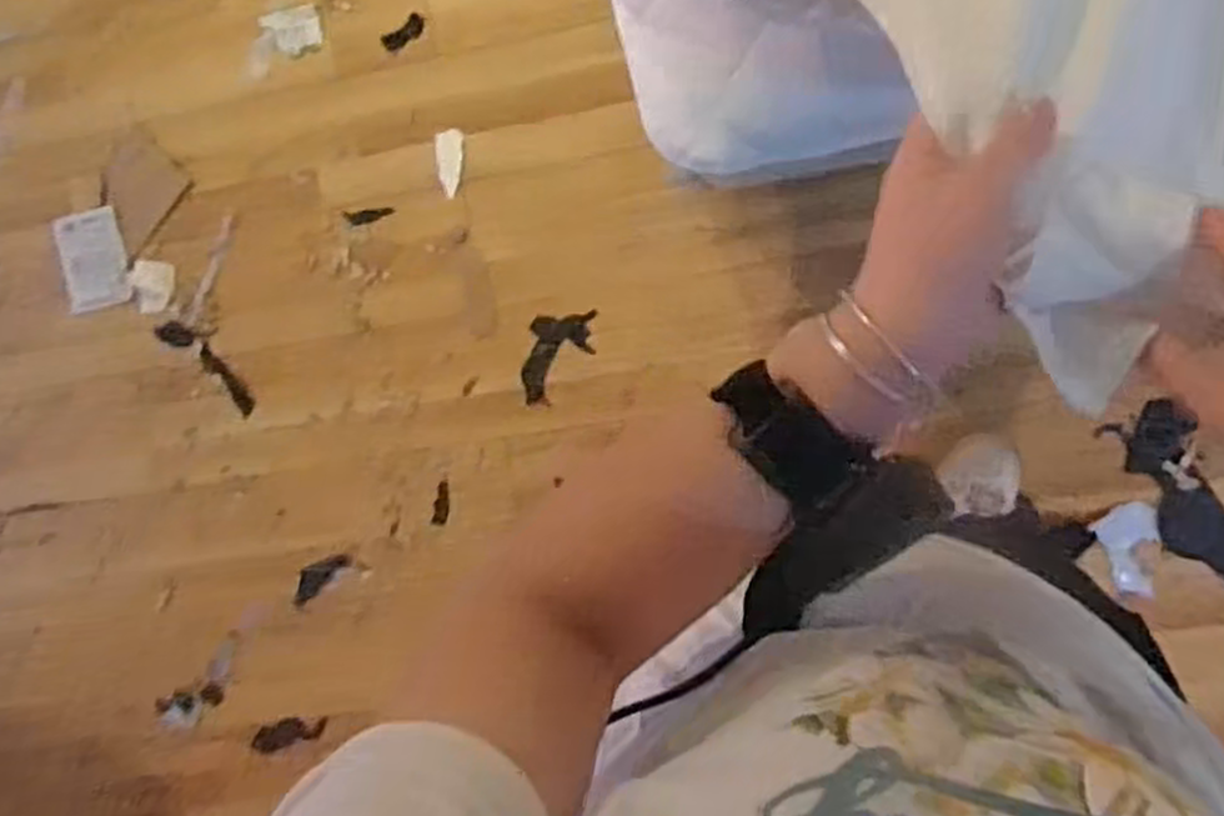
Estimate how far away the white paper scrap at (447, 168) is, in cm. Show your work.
Opposite edges: (449, 129), (449, 200)
True span ≈ 11.2 cm
Span in the image = 200 - 129 = 71 px
Focal length ≈ 970 px
Depth = focal length · true span / span in the image = 970 · 11.2 / 71 = 153.0 cm
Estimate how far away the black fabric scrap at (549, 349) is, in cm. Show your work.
Opposite edges: (543, 315), (543, 405)
True span ≈ 14.1 cm
Span in the image = 405 - 315 = 90 px
Depth = focal length · true span / span in the image = 970 · 14.1 / 90 = 152.0 cm
